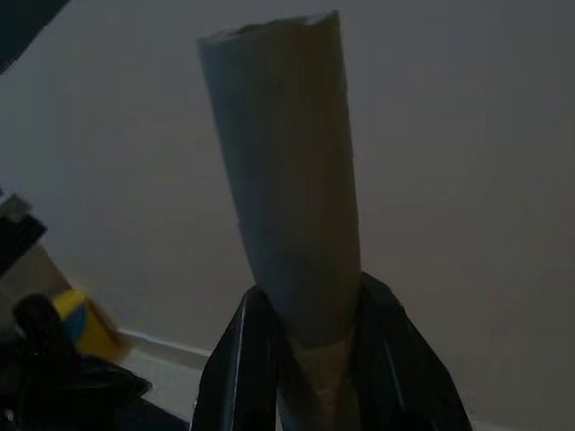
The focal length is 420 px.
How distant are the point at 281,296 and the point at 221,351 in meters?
0.015

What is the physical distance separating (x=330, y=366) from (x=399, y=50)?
15.25 inches

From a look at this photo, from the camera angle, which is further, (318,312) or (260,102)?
(318,312)

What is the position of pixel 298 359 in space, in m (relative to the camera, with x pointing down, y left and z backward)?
(0.030, -0.002, -0.088)

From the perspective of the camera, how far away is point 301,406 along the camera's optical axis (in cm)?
9.2

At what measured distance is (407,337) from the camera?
0.077 m

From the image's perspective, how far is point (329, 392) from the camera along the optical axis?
9.1cm

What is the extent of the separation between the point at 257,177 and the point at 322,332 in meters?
0.037

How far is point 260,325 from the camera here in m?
0.080

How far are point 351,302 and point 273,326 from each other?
1.8 centimetres

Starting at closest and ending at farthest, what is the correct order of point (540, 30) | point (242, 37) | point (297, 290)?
point (242, 37) < point (297, 290) < point (540, 30)

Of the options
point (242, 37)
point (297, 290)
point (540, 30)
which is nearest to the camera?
point (242, 37)

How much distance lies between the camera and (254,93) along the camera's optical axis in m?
0.062

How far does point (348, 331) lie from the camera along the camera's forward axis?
89mm

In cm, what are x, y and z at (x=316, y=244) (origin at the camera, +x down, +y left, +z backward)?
(0.5, -0.5, -7.6)

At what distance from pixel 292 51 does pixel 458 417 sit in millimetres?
62

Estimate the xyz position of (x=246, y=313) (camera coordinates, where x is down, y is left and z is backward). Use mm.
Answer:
(19, 8, -82)

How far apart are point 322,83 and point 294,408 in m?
0.069

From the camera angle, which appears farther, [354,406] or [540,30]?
[540,30]

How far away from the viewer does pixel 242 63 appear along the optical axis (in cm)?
6.2

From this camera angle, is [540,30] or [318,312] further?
[540,30]

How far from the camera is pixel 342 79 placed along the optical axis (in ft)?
0.226

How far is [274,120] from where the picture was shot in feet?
0.209
